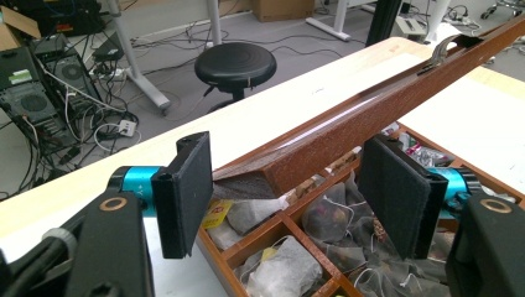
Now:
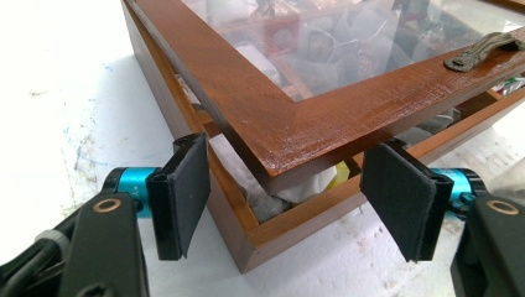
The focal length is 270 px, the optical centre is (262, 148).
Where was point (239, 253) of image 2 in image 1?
out of view
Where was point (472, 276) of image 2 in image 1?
on the gripper
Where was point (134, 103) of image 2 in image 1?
[201, 286]
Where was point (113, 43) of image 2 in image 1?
hidden
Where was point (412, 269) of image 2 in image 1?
out of view
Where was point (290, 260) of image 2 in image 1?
out of view
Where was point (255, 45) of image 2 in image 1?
[294, 235]
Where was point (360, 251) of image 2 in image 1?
out of view
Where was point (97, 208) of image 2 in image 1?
on the gripper
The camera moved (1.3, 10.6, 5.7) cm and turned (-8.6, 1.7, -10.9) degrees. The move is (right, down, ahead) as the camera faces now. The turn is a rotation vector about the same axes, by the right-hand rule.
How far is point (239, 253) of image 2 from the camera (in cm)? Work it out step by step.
In image 1: out of view, so can't triangulate
Depth by eye ≈ 12.2 cm
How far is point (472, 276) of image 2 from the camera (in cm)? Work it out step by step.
In image 1: it moves with the camera, so can't triangulate
Depth by eye ≈ 6.2 cm
